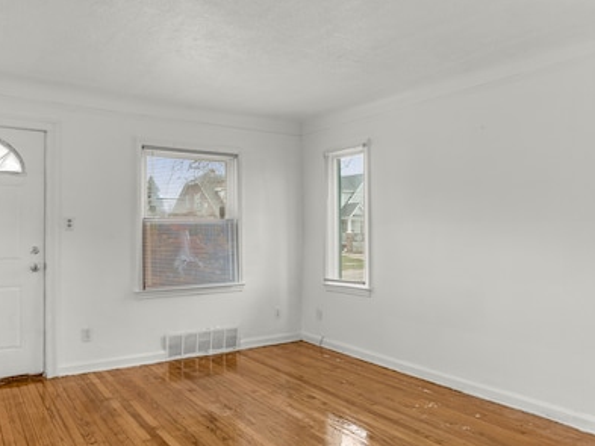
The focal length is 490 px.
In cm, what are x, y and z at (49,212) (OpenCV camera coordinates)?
(-217, -9, 414)

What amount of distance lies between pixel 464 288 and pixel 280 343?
223 centimetres

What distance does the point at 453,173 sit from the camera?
416 centimetres

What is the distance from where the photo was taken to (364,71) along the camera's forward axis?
3.97 m

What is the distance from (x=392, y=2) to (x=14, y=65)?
110 inches

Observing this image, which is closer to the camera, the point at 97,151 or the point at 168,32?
the point at 168,32

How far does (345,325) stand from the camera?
5.13 metres

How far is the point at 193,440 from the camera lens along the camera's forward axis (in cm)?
296

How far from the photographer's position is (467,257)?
4.06 m

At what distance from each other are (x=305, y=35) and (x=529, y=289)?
236 centimetres

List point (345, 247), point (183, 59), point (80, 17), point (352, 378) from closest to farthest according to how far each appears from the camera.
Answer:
point (80, 17), point (183, 59), point (352, 378), point (345, 247)

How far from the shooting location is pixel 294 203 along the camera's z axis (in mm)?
5694

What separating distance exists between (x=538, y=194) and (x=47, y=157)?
3.90m

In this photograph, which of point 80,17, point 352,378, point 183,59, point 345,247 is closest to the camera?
point 80,17

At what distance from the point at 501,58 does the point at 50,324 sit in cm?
416

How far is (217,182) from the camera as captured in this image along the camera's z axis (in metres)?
5.21

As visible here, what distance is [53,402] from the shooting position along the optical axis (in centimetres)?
350

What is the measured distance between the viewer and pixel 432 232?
4.32 m

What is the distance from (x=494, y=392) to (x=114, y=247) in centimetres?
339

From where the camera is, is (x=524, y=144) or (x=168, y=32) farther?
(x=524, y=144)

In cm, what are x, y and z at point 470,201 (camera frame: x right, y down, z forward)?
(135, -17, 404)

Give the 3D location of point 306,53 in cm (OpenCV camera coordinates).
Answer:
(5, -120, 353)

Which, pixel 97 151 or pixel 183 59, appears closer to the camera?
pixel 183 59
